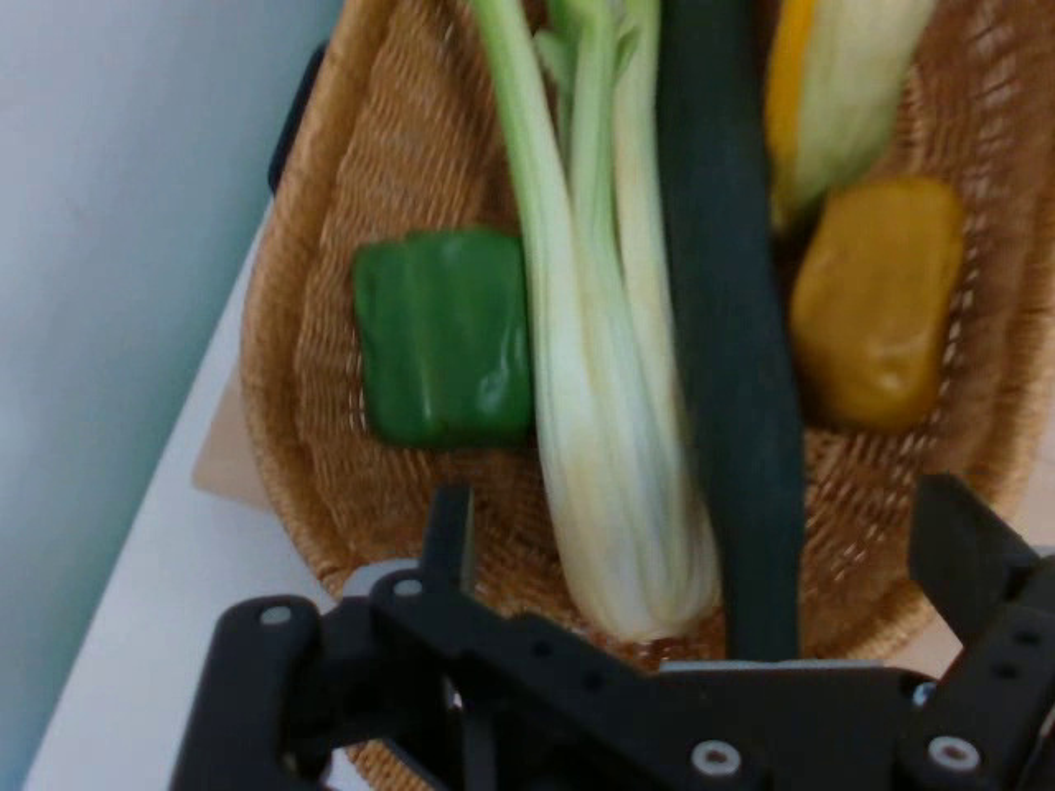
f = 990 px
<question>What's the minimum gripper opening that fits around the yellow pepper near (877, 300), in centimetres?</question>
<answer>5.0 centimetres.</answer>
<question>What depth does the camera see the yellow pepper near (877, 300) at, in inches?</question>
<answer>13.0 inches.</answer>
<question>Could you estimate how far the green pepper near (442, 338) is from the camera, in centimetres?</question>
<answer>34.6 centimetres.</answer>
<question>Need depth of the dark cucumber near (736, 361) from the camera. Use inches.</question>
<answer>12.9 inches.</answer>
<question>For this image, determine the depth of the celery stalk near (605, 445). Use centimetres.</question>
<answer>33.7 centimetres.</answer>
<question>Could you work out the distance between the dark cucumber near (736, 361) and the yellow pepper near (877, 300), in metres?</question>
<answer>0.051 metres.</answer>
